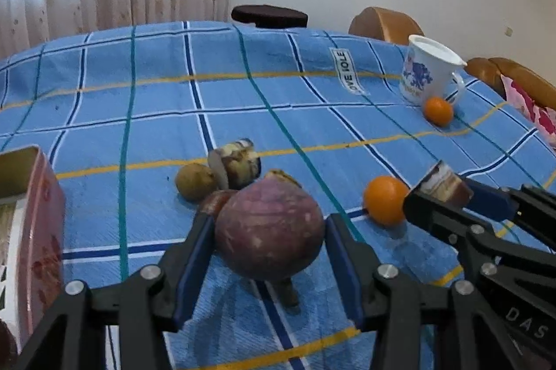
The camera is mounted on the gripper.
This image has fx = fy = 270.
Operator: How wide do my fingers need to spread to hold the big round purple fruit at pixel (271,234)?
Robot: Approximately 0.046 meters.
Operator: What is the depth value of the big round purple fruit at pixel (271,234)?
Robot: Approximately 0.100 meters.
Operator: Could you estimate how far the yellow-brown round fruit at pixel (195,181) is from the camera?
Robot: Approximately 0.179 meters.
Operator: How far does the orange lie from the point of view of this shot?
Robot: Approximately 0.177 meters.
